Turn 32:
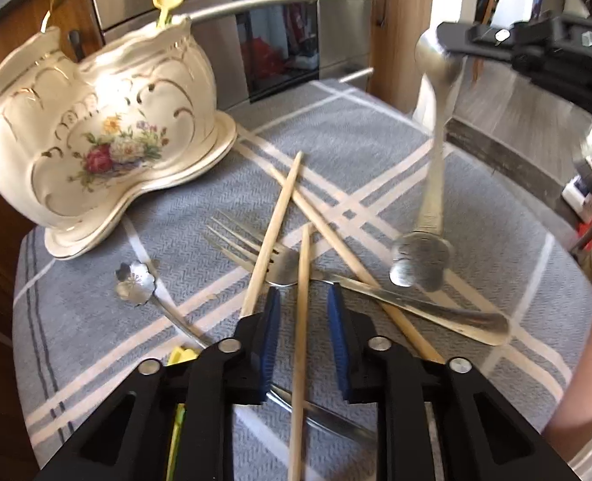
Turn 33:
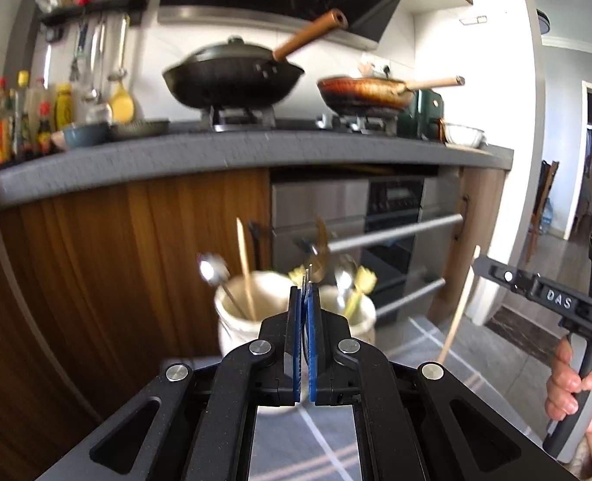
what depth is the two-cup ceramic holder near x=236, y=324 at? 213 mm.
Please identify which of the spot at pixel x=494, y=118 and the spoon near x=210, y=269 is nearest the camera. The spoon near x=210, y=269.
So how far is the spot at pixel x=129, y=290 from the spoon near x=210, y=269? 219 mm.
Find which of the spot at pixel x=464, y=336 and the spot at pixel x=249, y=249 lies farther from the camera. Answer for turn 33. The spot at pixel x=464, y=336.
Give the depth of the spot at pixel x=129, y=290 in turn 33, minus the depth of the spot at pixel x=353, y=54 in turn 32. -174 mm.
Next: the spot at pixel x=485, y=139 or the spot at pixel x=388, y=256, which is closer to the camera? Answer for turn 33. The spot at pixel x=388, y=256.
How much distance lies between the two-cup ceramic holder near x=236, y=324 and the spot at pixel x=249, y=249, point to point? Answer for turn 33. 227 mm.
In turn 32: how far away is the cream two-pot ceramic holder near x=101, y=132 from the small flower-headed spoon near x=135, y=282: 92 mm.
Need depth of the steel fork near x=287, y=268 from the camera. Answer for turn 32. 149 mm.
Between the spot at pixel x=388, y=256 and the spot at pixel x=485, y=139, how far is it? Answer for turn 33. 815 mm.
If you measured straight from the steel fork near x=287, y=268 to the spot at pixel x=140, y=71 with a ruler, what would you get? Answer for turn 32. 139 mm.
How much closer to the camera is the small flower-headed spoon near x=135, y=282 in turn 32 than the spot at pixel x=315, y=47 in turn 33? 726 mm.
